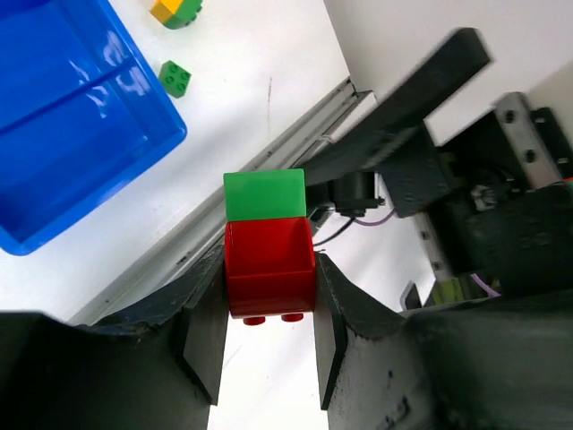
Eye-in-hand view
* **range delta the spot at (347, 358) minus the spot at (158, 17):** -14in
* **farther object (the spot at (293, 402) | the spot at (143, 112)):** the spot at (293, 402)
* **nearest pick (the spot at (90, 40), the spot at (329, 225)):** the spot at (90, 40)
